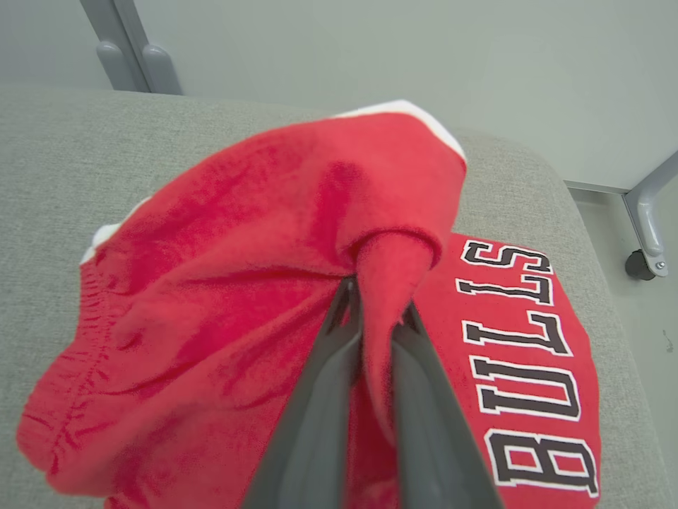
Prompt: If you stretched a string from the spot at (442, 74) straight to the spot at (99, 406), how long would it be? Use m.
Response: approximately 0.575 m

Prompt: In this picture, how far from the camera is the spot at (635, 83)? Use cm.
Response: approximately 51.2 cm

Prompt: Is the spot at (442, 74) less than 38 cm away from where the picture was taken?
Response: no

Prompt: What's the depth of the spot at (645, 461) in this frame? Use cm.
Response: approximately 19.0 cm

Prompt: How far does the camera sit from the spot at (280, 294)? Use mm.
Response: approximately 125 mm

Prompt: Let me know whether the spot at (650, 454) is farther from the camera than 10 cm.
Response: yes

